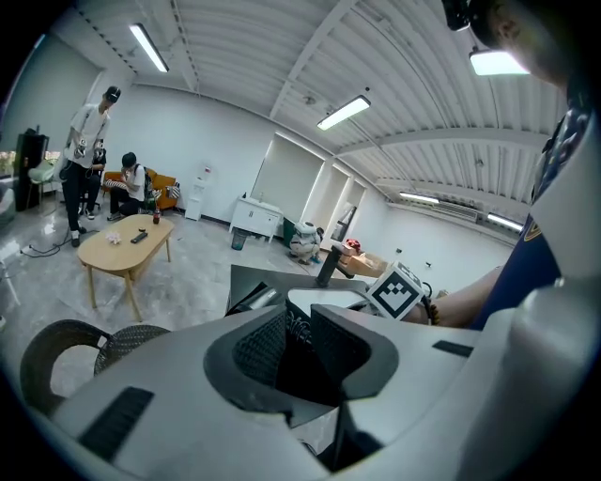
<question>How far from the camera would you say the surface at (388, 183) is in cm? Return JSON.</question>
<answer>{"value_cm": 384}</answer>
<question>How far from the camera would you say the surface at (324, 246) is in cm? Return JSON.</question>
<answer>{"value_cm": 471}</answer>
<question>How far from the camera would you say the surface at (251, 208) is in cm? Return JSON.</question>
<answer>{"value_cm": 296}</answer>
